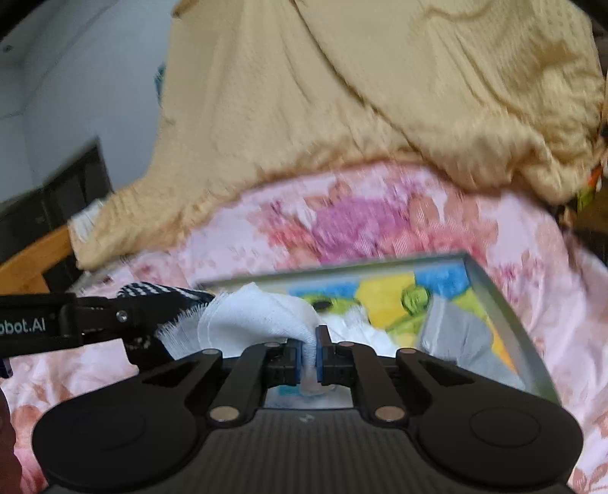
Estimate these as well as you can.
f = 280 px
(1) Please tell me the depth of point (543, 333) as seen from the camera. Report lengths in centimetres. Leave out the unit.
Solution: 21.8
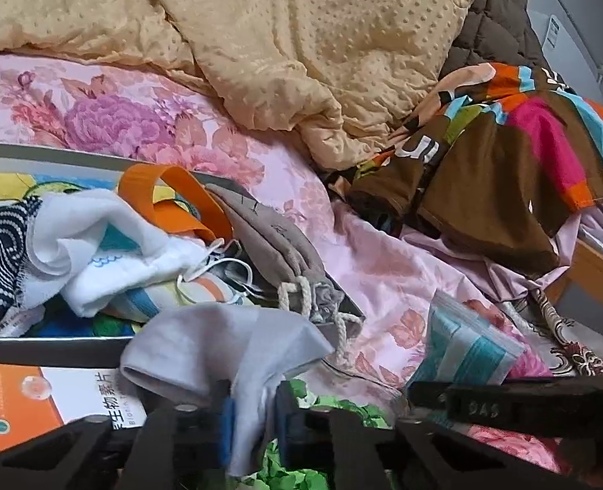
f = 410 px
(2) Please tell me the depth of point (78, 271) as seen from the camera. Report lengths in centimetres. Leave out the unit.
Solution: 20.8
